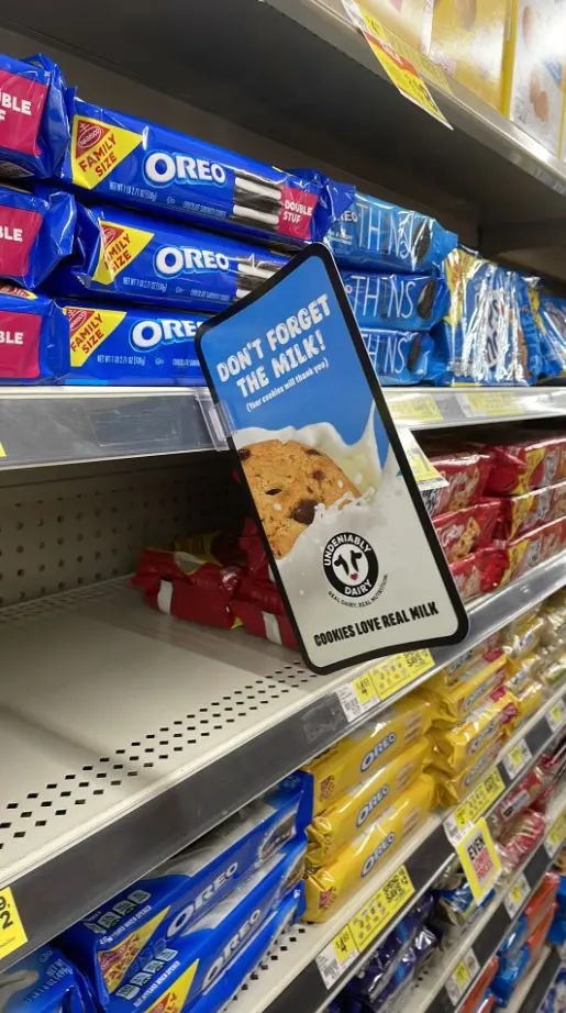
Of the red cookie package at (467, 529) and the blue oreo package at (195, 178), the more distant from the viewpoint is the red cookie package.
